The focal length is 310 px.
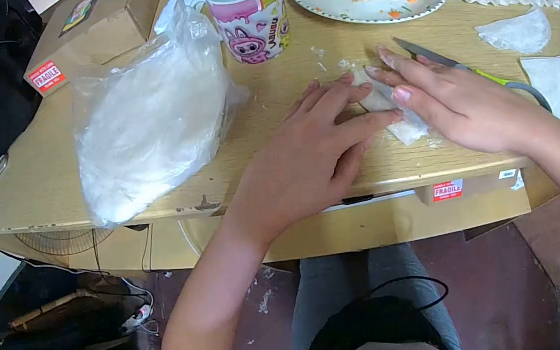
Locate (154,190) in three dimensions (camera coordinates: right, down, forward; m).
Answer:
(-0.130, 0.016, 0.297)

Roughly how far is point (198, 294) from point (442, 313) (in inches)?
19.94

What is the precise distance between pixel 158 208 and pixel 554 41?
546 millimetres

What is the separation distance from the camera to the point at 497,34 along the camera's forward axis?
28.7cm

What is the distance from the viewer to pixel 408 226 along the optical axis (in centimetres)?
68.7

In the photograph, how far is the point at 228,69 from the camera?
1.145ft

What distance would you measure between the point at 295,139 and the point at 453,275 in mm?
1217

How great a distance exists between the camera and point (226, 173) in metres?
0.303

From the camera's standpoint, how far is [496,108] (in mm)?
194

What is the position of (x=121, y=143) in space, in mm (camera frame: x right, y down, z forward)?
(-184, -33, 317)

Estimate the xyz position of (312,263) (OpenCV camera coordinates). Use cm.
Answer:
(7.5, 22.0, 74.1)

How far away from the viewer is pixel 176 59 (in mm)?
355

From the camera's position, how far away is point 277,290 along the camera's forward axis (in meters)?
1.253

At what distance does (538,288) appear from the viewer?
933 mm

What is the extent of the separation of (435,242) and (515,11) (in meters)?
1.096

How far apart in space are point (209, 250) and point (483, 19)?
43.0 cm

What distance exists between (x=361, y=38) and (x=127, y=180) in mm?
306

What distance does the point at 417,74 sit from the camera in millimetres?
238
